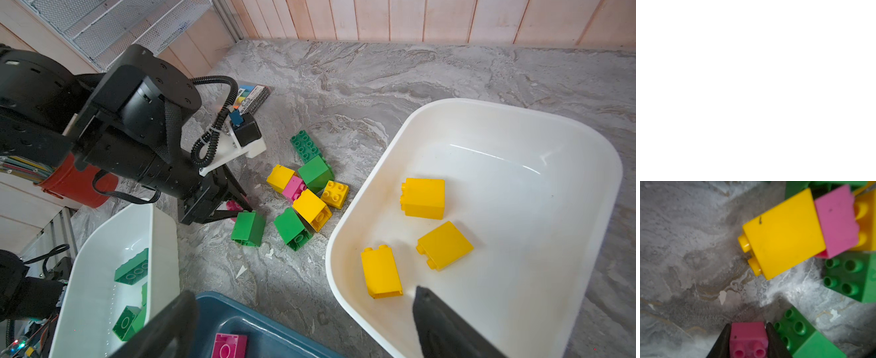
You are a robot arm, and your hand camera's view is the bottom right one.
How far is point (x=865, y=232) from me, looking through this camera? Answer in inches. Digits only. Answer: 2.7
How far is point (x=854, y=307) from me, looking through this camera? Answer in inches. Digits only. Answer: 4.6
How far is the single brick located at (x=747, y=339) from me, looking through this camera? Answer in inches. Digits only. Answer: 2.9
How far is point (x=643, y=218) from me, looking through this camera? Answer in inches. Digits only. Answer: 2.6
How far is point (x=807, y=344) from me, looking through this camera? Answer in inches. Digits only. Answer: 3.0
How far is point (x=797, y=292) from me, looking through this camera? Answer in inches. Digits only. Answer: 4.0
